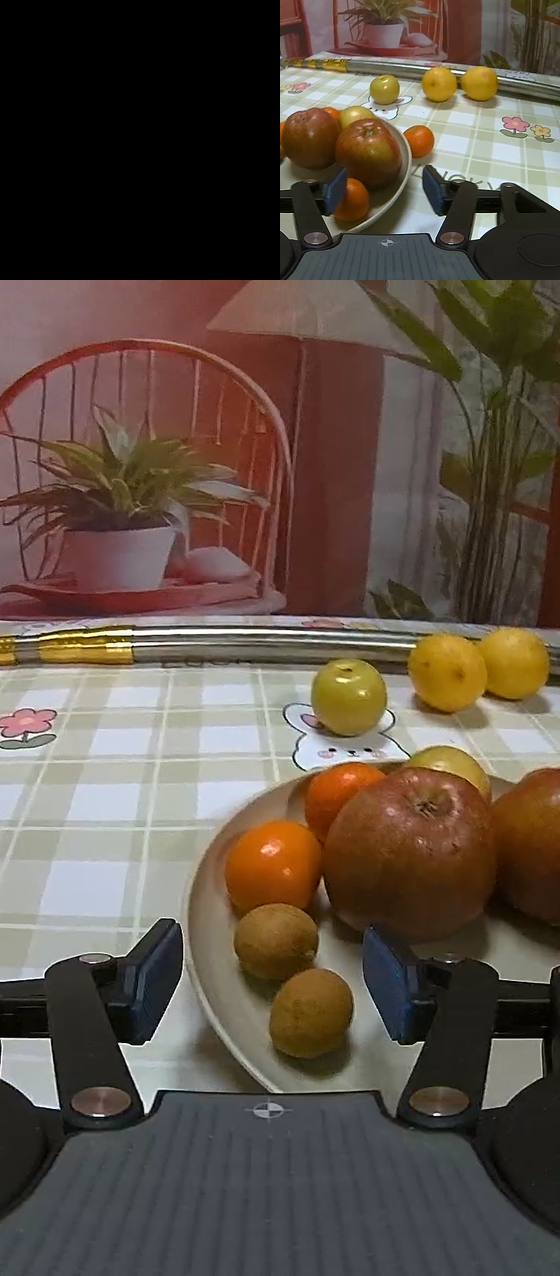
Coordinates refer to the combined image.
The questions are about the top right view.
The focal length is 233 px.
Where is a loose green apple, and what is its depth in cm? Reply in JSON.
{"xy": [384, 89], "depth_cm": 35.2}
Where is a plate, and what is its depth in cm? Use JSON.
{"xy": [406, 157], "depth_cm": 22.0}
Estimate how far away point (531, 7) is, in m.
0.55
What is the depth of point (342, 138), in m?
0.20
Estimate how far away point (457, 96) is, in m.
0.38
